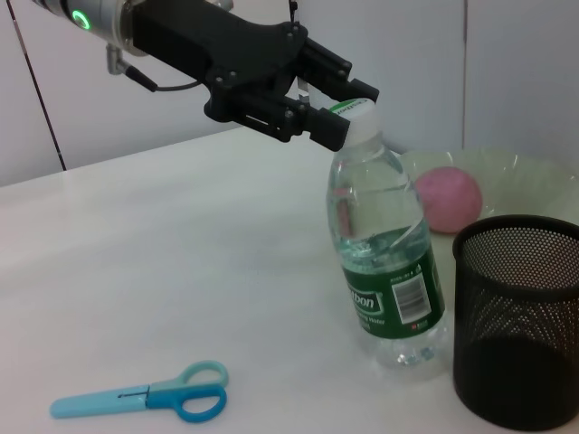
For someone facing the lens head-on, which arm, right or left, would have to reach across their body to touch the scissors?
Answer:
left
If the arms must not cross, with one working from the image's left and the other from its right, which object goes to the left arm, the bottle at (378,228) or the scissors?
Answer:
the scissors
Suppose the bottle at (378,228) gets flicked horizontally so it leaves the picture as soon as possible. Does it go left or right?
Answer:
right
